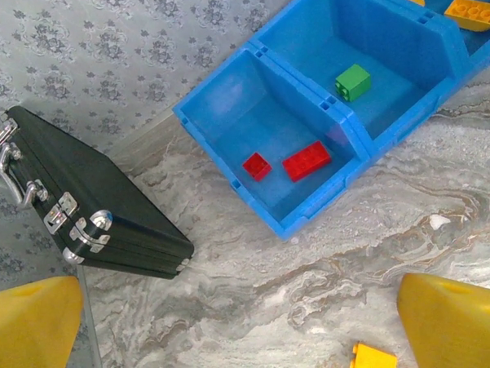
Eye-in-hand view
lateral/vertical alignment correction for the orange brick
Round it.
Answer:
Right: 0.15 m, then down: 0.25 m.
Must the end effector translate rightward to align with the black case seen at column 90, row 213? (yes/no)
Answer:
No.
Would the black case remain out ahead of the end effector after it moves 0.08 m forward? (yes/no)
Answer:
Yes.
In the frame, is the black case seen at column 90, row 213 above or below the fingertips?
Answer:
Above.
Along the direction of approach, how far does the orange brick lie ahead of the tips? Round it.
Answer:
0.15 m.
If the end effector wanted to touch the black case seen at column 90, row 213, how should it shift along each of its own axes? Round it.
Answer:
Left: 0.15 m, then down: 0.11 m, then forward: 0.20 m.
